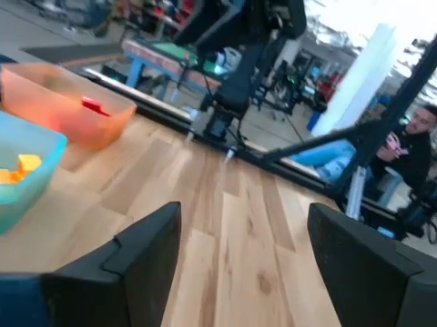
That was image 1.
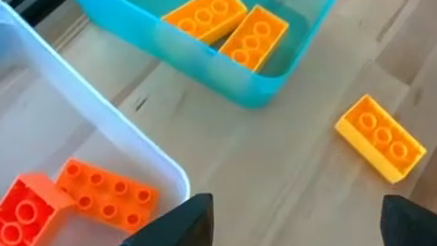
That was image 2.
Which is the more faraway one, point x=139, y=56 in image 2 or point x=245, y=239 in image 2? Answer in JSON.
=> {"value": "point x=139, y=56 in image 2"}
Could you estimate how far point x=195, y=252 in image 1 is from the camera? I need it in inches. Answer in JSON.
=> {"value_in": 14.7}
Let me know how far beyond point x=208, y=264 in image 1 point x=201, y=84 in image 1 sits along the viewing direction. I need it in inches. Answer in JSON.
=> {"value_in": 53.7}
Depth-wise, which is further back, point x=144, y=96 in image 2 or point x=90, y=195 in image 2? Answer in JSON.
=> {"value": "point x=144, y=96 in image 2"}
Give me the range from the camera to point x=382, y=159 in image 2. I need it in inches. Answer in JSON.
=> {"value_in": 11.5}
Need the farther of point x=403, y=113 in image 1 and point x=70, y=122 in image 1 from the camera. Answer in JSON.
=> {"value": "point x=403, y=113 in image 1"}
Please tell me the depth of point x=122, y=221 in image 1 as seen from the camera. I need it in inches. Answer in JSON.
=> {"value_in": 14.5}
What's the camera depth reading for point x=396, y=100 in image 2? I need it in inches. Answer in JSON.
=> {"value_in": 13.1}
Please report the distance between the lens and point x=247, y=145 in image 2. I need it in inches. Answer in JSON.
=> {"value_in": 12.2}
